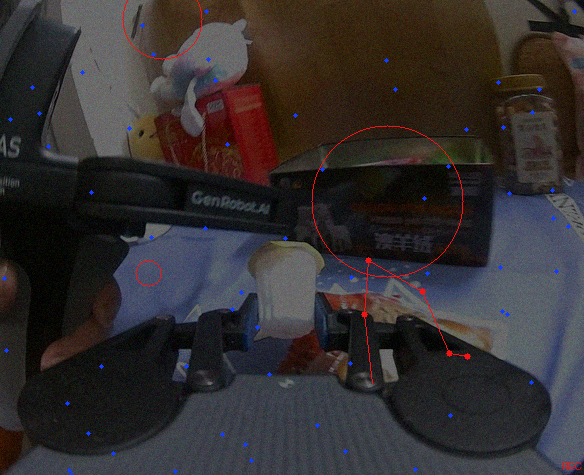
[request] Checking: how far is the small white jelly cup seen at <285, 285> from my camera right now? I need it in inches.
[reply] About 5.2 in
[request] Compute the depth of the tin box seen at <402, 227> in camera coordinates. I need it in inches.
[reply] About 8.0 in
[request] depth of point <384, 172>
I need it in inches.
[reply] About 7.5 in
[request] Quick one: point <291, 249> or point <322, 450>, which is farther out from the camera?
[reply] Point <291, 249>
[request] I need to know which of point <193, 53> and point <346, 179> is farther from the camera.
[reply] Point <193, 53>
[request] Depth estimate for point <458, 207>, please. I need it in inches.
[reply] About 6.6 in
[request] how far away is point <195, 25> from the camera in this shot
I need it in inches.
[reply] About 16.7 in
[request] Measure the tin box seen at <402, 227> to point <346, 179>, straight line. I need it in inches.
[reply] About 2.3 in
